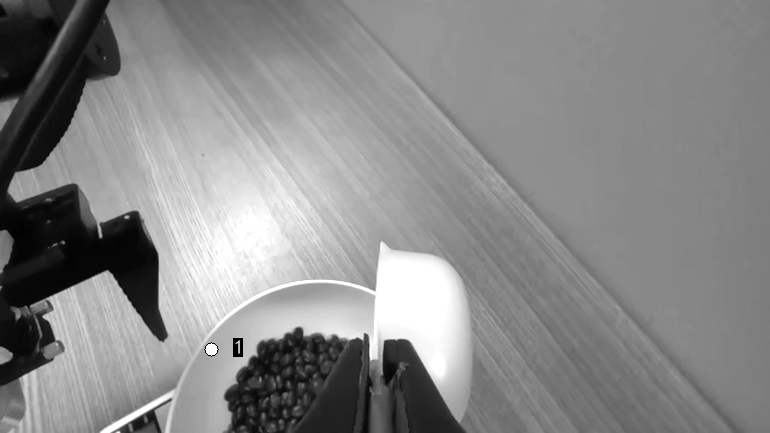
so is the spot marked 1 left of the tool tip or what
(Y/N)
Y
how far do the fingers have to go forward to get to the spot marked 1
114 millimeters
